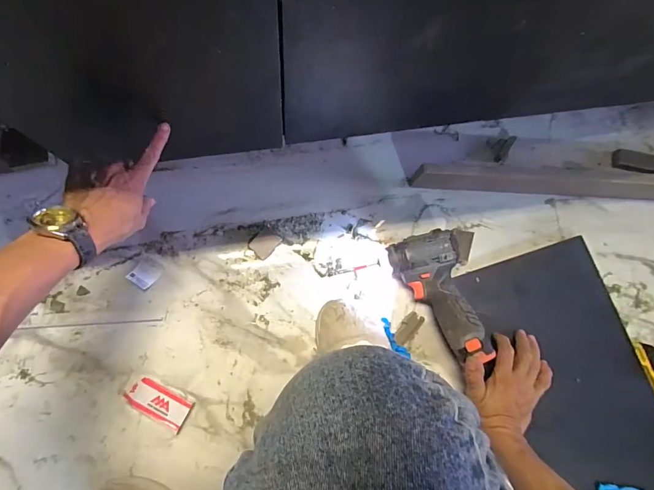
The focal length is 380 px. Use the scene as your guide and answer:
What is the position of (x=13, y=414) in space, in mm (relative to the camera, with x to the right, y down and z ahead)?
(-482, 261, 545)

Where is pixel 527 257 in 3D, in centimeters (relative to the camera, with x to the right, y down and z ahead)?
(33.6, 2.1, 67.0)

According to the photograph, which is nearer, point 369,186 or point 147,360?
point 147,360

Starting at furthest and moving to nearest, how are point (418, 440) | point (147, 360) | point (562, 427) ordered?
1. point (562, 427)
2. point (147, 360)
3. point (418, 440)

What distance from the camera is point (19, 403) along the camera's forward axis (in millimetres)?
549

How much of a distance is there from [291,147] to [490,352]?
453 millimetres

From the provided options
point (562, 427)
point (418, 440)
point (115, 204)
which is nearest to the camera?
point (418, 440)

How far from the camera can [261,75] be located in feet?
1.74

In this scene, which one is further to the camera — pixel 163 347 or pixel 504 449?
pixel 163 347

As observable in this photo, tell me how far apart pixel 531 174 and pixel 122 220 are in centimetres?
66.1

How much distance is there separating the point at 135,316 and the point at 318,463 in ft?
1.75

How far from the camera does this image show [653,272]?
687mm

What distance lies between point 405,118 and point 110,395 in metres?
0.67

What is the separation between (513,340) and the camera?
0.61m

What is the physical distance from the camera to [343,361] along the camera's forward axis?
198 millimetres

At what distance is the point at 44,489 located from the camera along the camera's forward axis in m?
0.53

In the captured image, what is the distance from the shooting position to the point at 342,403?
17.0 centimetres

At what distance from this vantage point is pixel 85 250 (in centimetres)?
35.0

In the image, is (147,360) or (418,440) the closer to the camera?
(418,440)

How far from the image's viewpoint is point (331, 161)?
0.67 meters

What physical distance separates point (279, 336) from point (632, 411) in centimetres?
57.4

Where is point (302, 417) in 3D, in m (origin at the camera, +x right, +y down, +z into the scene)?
(-0.011, 0.077, 0.169)

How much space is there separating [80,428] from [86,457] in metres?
0.04
